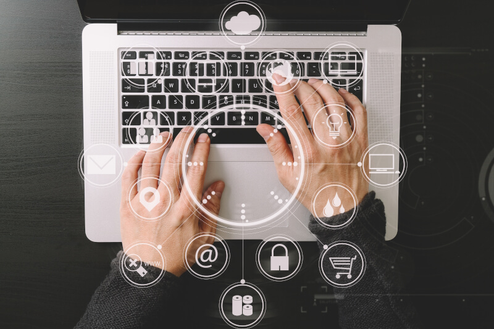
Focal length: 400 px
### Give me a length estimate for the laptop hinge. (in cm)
28.1 cm

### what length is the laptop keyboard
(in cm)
27.3 cm

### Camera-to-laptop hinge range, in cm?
44.8 cm

